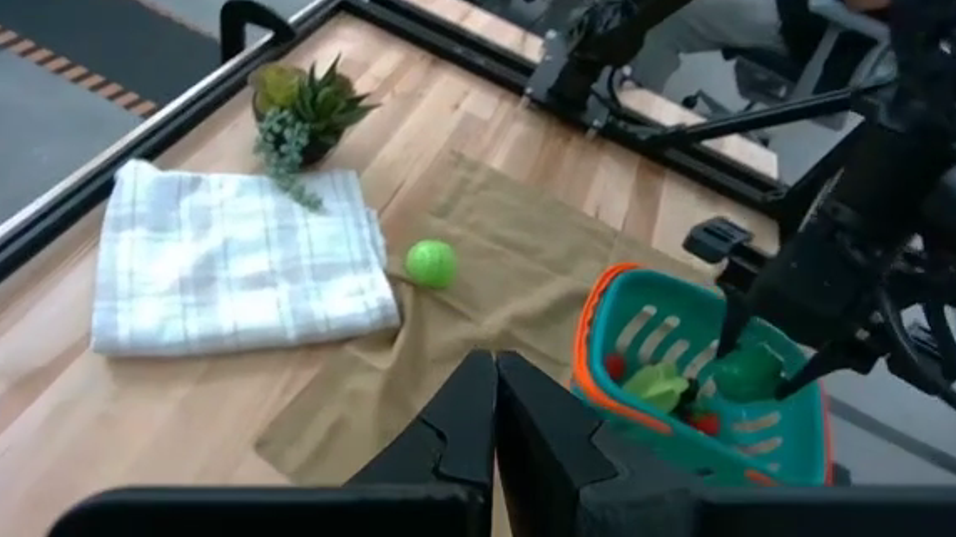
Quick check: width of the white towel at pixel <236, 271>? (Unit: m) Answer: It measures about 0.249 meters.
